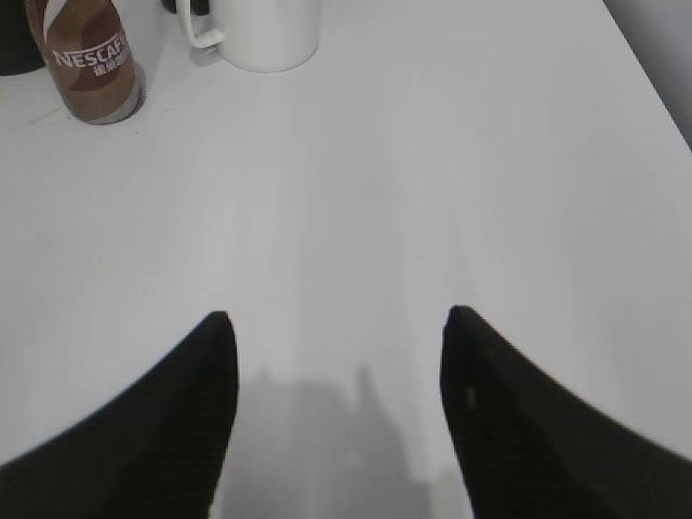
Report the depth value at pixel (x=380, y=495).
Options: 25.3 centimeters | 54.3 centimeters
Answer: 25.3 centimeters
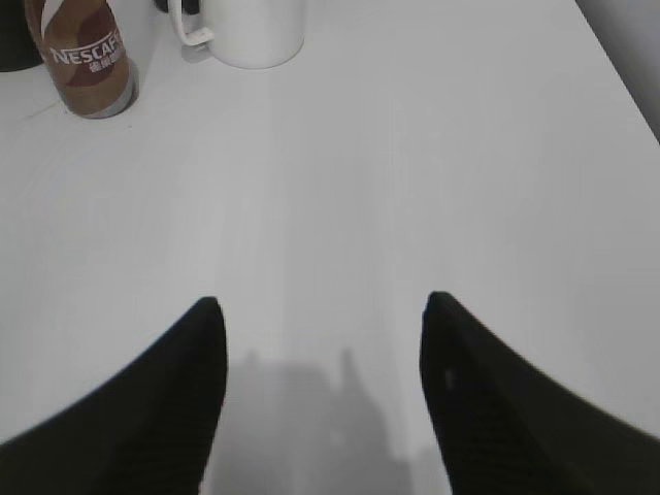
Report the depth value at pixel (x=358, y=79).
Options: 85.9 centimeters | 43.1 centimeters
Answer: 43.1 centimeters
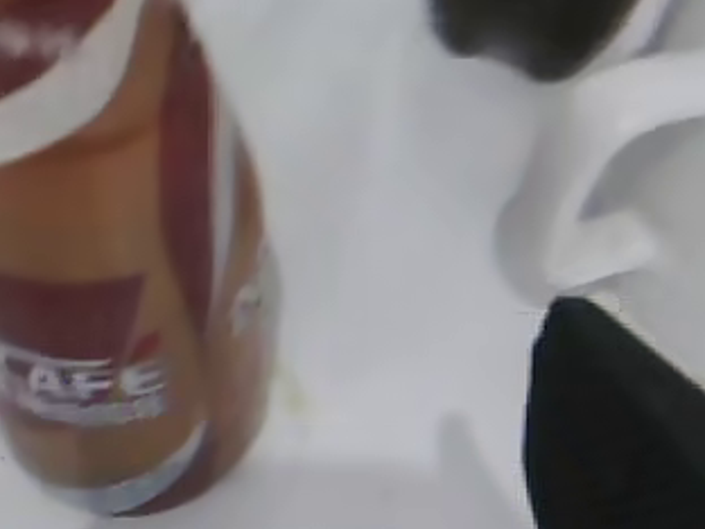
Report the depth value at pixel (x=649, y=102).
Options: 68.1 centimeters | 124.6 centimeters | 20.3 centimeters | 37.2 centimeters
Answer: 20.3 centimeters
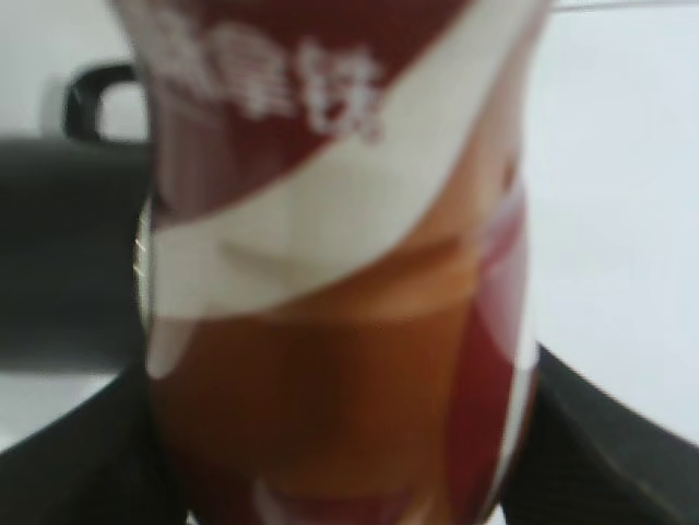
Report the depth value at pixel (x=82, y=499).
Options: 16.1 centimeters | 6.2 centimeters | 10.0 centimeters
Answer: 6.2 centimeters
